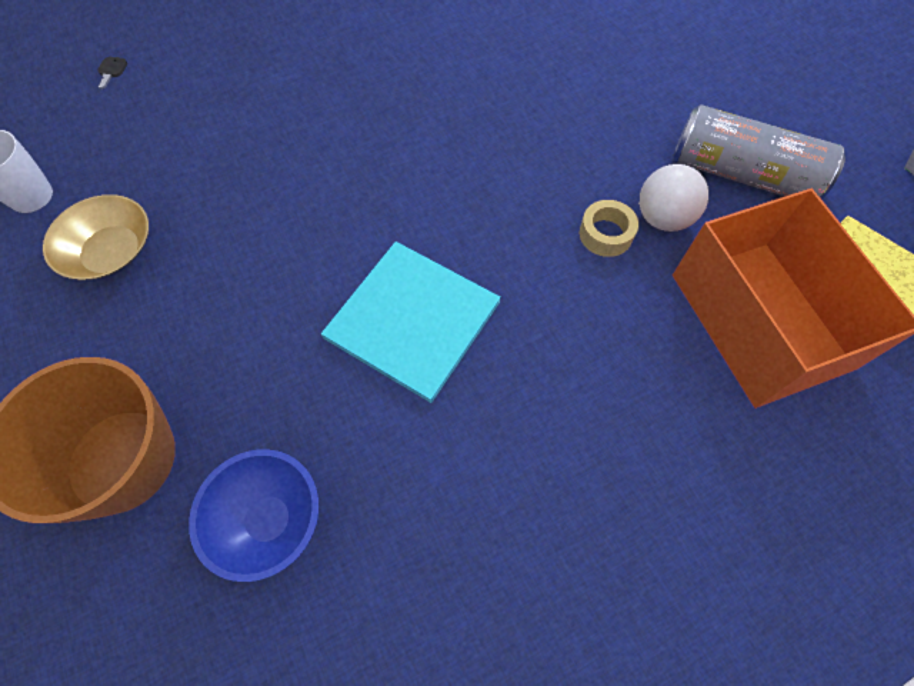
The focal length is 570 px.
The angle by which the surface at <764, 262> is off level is 0 degrees.
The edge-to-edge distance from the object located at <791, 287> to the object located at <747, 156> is 4.5 cm.
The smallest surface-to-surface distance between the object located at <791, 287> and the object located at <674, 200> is 2.9 cm.
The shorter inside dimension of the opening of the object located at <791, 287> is 9.2 cm.
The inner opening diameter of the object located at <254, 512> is 7.8 cm.
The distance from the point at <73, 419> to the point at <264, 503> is 15.9 cm.
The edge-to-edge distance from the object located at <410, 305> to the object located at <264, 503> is 9.6 cm.
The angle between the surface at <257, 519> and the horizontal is 0 degrees.
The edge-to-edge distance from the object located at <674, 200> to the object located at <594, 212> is 0.6 cm.
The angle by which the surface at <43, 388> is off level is 81 degrees.
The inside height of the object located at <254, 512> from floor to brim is 2.8 cm.
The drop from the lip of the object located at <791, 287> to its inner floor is 7.3 cm.
